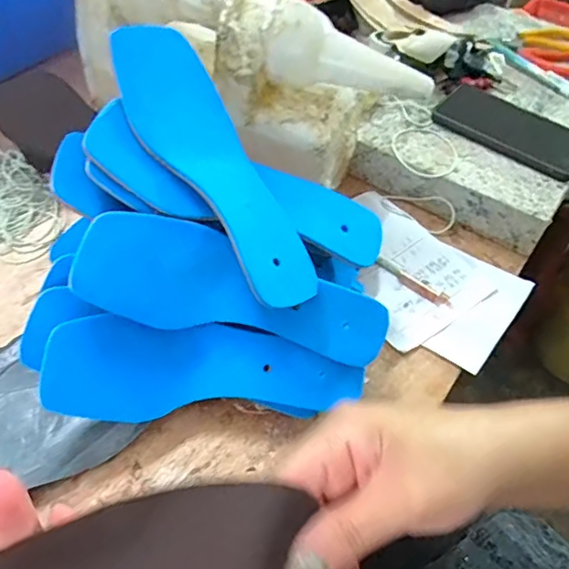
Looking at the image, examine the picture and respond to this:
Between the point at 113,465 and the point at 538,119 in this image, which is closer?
the point at 113,465

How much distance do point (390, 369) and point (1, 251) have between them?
0.398 metres

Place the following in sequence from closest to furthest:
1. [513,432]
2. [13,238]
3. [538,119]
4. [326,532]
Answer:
[326,532] → [513,432] → [13,238] → [538,119]

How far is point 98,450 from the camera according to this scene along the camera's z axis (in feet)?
1.361

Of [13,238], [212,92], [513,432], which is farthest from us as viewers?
[13,238]

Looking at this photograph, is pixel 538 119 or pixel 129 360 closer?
pixel 129 360

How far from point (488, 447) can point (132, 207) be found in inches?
11.36

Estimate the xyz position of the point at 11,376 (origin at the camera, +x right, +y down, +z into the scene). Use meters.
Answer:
(-0.225, 0.076, 0.452)

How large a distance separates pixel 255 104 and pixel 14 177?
0.291 meters

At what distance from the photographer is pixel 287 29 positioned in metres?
0.466

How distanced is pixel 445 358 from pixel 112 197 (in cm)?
31.0

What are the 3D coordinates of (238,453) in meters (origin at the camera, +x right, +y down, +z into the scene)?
(-0.036, 0.133, 0.432)

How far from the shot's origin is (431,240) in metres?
0.574

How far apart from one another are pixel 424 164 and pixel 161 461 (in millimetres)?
386

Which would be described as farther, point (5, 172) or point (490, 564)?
point (5, 172)

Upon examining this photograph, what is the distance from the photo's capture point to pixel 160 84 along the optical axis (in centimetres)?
41.5

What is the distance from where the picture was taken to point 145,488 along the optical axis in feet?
1.353

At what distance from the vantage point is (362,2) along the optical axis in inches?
30.05

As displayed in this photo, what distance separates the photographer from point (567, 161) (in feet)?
1.869

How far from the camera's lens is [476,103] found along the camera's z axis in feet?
2.044

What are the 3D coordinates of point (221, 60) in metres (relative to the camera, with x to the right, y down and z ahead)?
(-0.056, -0.200, 0.490)

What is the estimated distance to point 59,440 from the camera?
1.360ft

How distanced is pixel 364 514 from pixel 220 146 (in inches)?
11.85
